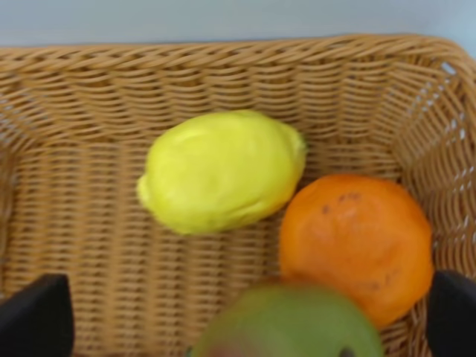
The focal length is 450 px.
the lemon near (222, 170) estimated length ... 8.5 cm
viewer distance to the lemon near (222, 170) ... 21.0 cm
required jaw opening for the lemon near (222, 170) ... 5.8 cm
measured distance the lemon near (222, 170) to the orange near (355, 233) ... 6.6 cm
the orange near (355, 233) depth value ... 19.5 cm
